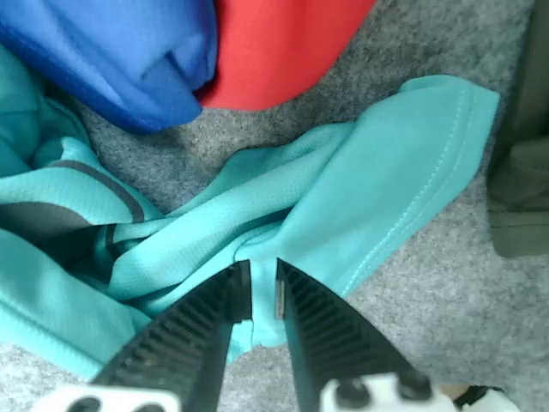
Q1. Which has the larger depth value, the blue shirt seen at (112,51) or the teal shirt seen at (369,190)? Answer in JSON.
A1. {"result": "teal shirt"}

Q2. Any idea how far pixel (511,116) is from the teal shirt seen at (369,190) in centimetres? Answer in JSON.
A2. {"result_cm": 7.2}

Q3. Distance from the red shirt seen at (283,44) to the blue shirt seen at (112,51) in centimetres? Answer in JSON.
A3. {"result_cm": 4.6}

Q4. the depth at pixel (478,92) in centimetres? Answer in JSON.
A4. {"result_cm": 12.1}

Q5. Please compare pixel (90,267) and the red shirt seen at (283,44) and say which is nearer to the camera. Answer in JSON.
A5. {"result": "red shirt seen at (283,44)"}

